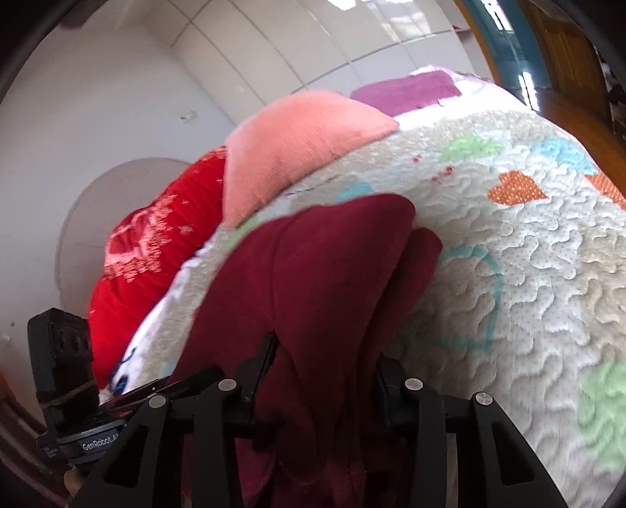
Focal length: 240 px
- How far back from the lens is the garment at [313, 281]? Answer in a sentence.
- It's 11.4 cm away.
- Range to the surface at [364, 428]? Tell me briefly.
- 7.9 cm from the camera.
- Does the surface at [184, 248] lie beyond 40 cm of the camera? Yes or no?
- yes
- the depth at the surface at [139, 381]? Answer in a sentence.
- I'd estimate 34.7 cm.
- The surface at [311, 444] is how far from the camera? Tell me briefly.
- Somewhere near 7.1 cm.
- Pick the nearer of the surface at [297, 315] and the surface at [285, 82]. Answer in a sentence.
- The nearer one is the surface at [297, 315].
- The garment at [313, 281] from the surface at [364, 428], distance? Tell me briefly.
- Estimated: 6.9 cm.
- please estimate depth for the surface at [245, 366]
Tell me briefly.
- Looks like 8.9 cm.
